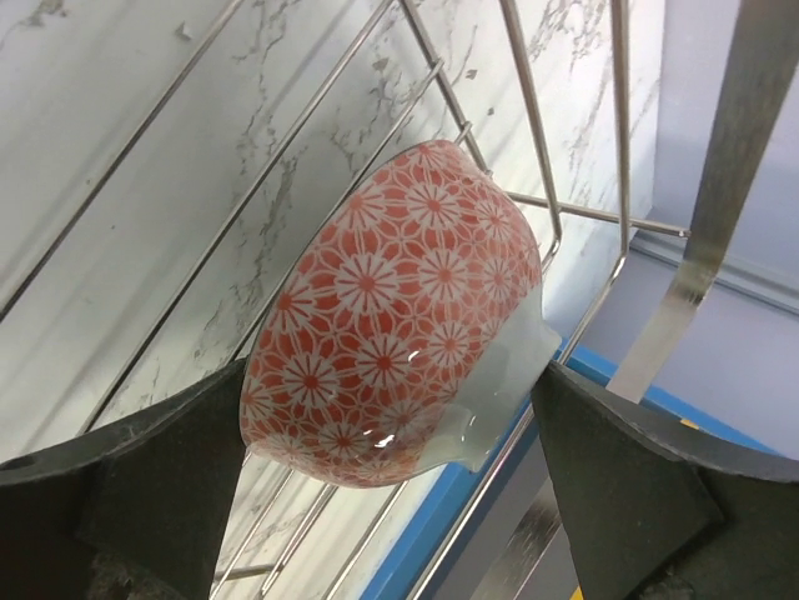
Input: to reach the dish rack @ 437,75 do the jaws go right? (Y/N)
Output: Y
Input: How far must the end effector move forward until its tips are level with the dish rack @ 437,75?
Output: about 11.0 cm
